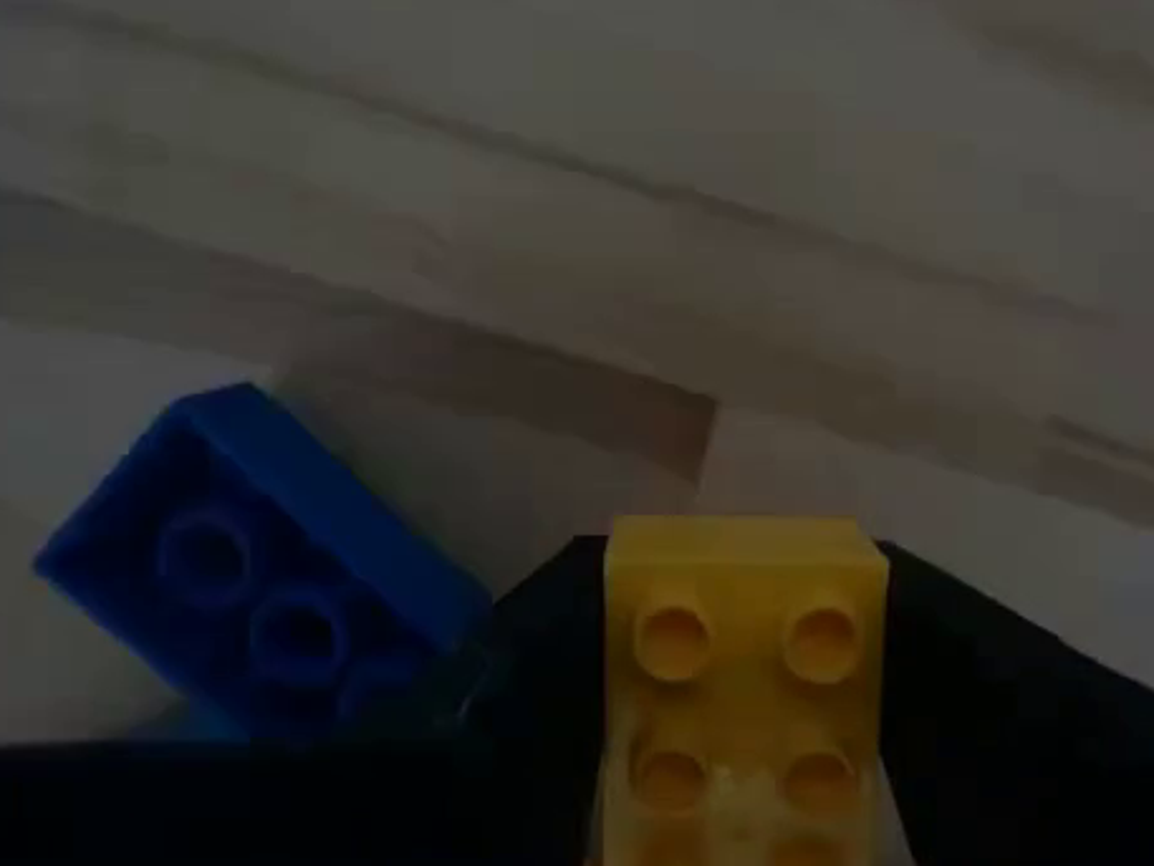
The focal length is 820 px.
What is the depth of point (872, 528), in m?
0.13
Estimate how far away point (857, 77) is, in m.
0.12
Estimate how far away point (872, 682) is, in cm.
9.2
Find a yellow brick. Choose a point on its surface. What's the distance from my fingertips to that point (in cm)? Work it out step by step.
Where the fingertips would meet: at (741, 569), depth ≈ 10.9 cm
Yellow brick: at (741, 597), depth ≈ 9.0 cm
Forward = object depth - fingertip depth = 9.0 - 10.9 = -1.9 cm
Right of the fingertips ≈ -0.2 cm
Down from the fingertips ≈ 0.0 cm
Distance = √(forward² + right² + down²) = √((-1.9)² + (-0.2)² + 0.0²) = 1.9 cm
